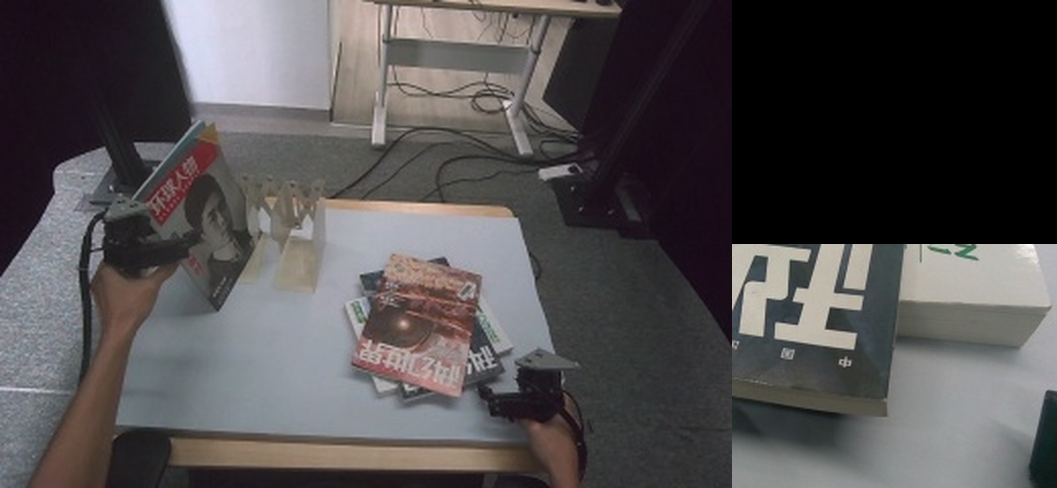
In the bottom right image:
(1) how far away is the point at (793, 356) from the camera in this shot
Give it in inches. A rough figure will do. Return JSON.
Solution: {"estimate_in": 3}
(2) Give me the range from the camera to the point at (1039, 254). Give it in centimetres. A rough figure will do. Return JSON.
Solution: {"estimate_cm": 15}
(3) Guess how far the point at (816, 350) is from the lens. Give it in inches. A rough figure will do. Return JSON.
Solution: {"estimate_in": 3}
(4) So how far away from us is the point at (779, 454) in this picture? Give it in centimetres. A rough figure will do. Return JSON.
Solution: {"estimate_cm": 9}
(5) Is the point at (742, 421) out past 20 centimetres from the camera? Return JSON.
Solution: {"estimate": false}
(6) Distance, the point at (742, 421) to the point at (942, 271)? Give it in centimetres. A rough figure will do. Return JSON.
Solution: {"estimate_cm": 7}
